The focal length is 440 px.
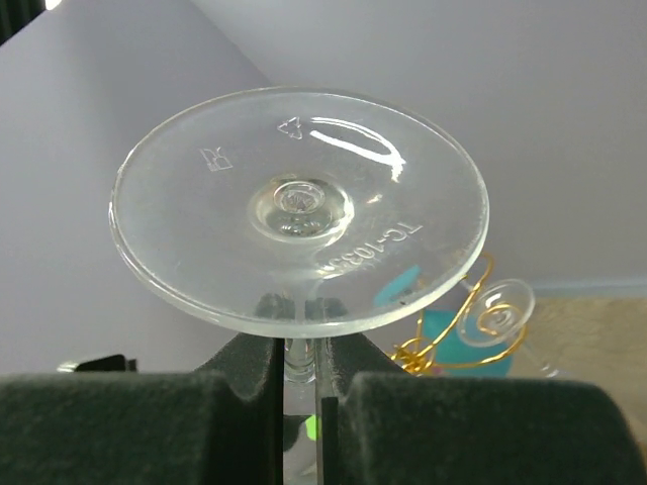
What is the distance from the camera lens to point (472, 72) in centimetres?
56.6

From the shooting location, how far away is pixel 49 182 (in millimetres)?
617

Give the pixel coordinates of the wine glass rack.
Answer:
(451,334)

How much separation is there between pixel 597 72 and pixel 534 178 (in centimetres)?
18.6

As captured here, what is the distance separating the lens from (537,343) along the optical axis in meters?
0.752

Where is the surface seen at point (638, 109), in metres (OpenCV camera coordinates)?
(0.346, -0.146, 0.494)

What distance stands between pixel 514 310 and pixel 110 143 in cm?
60.4

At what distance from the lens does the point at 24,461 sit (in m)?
0.030

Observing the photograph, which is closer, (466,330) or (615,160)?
(466,330)

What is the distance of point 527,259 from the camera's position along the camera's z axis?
799 mm

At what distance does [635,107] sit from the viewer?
0.495 meters

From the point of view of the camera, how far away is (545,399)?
34 millimetres

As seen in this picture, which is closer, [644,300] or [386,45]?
[386,45]

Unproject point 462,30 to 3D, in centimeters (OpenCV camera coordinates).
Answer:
(16.4, -25.1, 52.9)

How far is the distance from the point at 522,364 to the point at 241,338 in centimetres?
75.8

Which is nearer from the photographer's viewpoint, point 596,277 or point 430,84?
point 430,84

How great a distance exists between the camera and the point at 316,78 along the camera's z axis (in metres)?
0.723

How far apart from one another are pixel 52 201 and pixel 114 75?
0.222 meters
